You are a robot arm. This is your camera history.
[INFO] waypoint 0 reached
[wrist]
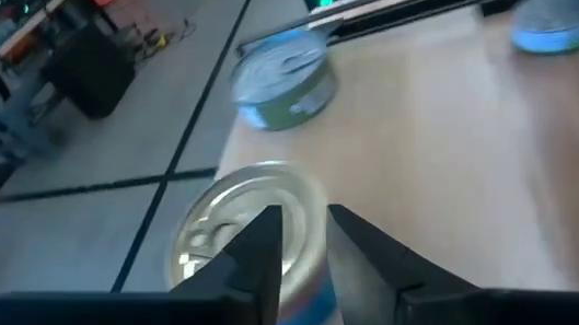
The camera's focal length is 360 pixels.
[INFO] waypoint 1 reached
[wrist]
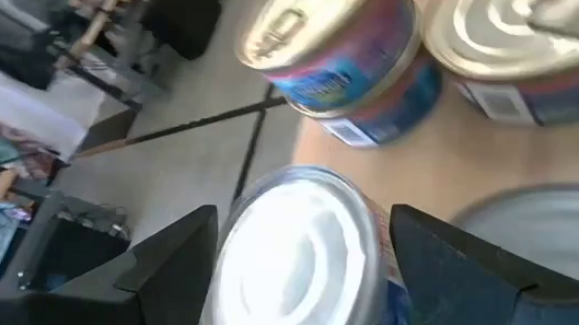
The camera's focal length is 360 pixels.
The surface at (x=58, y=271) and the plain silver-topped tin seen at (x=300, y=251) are 267cm apart.
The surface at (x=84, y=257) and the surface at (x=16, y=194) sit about 70cm from each other.
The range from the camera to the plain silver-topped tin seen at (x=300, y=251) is 13cm.
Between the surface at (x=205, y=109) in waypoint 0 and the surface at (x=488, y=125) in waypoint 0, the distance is 222cm.
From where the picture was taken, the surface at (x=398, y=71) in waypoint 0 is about 48cm away.
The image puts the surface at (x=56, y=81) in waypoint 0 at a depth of 276cm.
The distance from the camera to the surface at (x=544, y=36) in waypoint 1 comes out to 13cm.
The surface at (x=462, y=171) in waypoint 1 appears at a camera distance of 17cm.
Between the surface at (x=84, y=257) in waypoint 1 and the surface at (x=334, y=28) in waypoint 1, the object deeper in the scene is the surface at (x=84, y=257) in waypoint 1.
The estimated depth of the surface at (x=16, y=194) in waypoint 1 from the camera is 243cm.
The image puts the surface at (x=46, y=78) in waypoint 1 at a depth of 353cm.
